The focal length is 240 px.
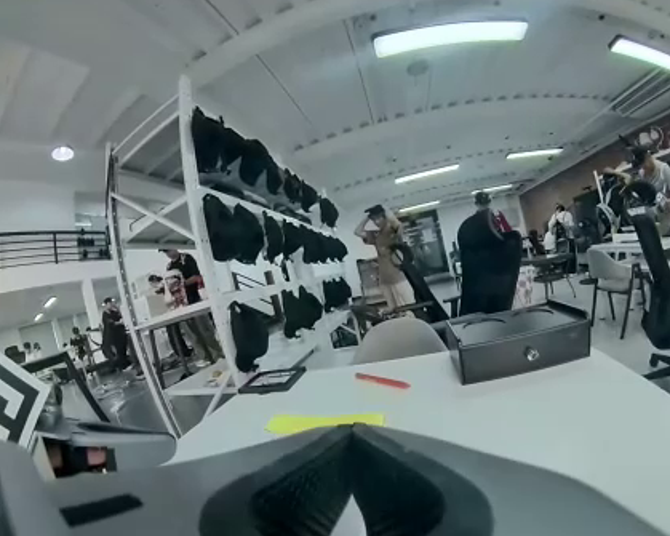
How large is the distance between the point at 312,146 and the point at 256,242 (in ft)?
9.078

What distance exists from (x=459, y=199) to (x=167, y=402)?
517.7cm

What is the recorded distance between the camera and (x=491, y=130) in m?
3.245

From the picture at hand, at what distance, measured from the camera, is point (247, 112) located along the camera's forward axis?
2302 millimetres

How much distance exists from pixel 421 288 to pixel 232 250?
1056 millimetres

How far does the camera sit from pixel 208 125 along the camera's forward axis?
0.886m

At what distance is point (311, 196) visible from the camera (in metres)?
1.900

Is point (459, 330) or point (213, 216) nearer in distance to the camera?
point (459, 330)

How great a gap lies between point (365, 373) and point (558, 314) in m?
0.406

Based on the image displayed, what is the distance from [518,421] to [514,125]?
4580mm

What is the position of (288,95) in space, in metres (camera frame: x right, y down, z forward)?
(-0.474, -1.735, 2.214)

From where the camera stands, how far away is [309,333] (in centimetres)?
144.0

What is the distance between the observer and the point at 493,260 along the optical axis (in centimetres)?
94.2

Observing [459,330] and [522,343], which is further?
[459,330]

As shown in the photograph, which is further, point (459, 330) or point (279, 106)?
point (279, 106)

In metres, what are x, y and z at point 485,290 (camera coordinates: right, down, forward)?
(0.699, 0.087, 1.003)

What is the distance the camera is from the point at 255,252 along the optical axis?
3.436 ft

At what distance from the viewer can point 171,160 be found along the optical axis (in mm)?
1179

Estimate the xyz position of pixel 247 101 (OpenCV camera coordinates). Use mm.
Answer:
(-861, -1639, 2137)

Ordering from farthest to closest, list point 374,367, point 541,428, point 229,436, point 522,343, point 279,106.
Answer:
point 279,106, point 374,367, point 229,436, point 522,343, point 541,428

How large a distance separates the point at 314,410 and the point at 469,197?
5.094 meters

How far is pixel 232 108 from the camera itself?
2.157 meters

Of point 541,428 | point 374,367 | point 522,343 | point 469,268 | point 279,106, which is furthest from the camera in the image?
point 279,106
